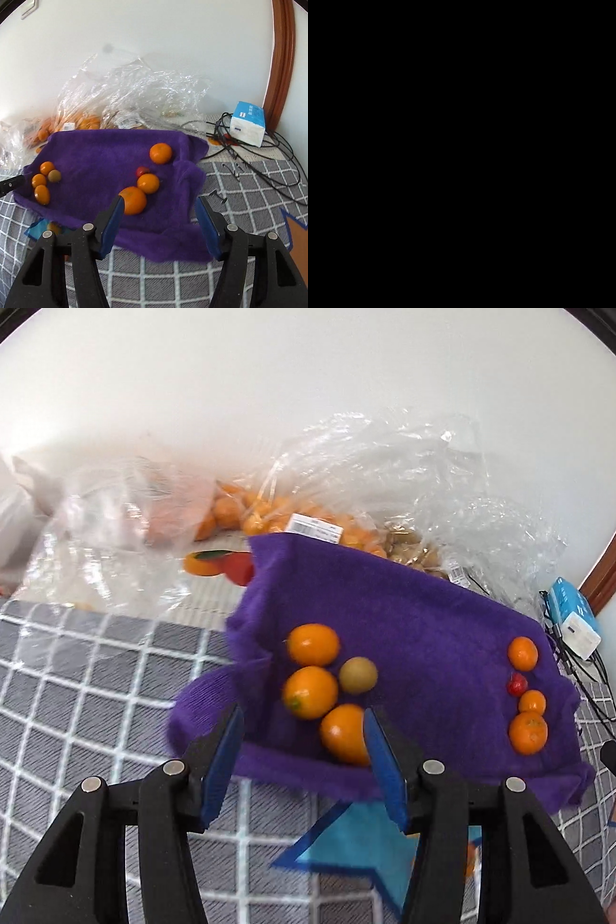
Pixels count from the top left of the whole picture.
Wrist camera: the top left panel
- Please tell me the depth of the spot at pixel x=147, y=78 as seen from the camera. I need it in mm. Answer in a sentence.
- The spot at pixel x=147, y=78 has a depth from the camera of 321 mm.
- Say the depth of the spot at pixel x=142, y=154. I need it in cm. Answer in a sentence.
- The spot at pixel x=142, y=154 appears at a camera distance of 28.6 cm.
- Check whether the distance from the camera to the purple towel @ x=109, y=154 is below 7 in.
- no
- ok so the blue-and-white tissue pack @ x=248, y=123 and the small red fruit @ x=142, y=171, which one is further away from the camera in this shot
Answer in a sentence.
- For the blue-and-white tissue pack @ x=248, y=123 versus the small red fruit @ x=142, y=171, the deeper object is the blue-and-white tissue pack.
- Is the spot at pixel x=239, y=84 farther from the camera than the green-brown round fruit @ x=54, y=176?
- yes
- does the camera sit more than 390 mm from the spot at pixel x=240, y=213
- no
